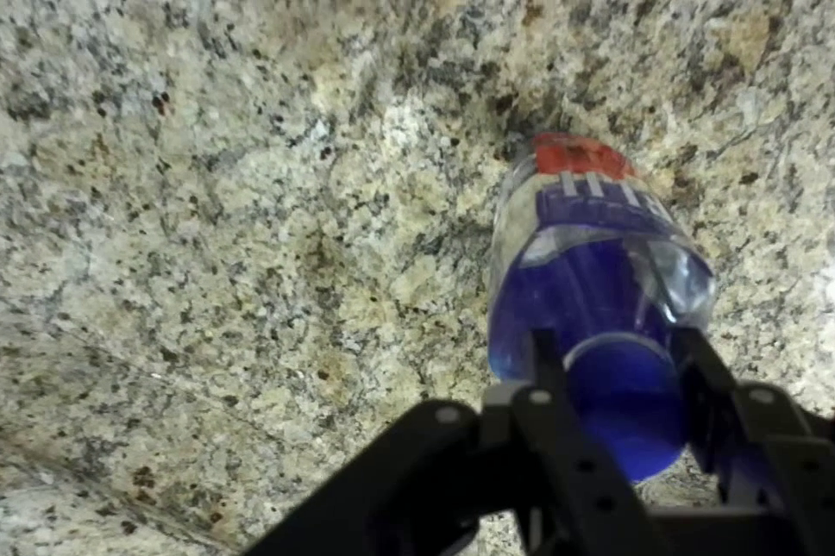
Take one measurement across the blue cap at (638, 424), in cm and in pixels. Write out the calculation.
Physical span ≈ 3.4 cm
Endpoints: (606, 342), (658, 472)
Span in pixels = √((658 - 606)² + (472 - 342)²) = 140 px
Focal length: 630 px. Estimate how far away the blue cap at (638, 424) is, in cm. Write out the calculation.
Depth = focal length · physical span / span in pixels = 630 · 3.4 / 140 = 15.3 cm
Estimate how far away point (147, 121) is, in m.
0.292
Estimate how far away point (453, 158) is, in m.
0.298
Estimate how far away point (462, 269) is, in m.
0.324
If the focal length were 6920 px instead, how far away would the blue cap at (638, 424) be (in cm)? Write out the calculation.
Depth = focal length · physical span / span in pixels = 6920 · 3.4 / 140 = 168.1 cm
